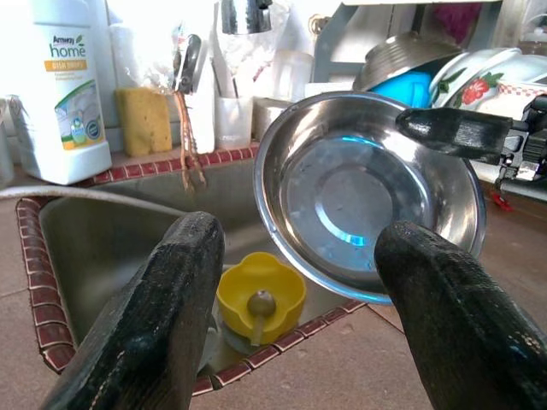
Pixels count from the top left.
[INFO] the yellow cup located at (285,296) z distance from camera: 17 inches
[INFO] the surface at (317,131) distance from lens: 10 inches
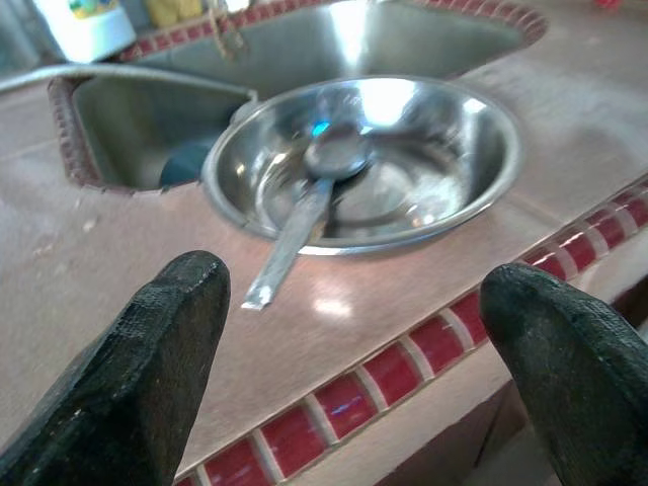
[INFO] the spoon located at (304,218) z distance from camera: 8 inches
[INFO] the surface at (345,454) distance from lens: 6 inches
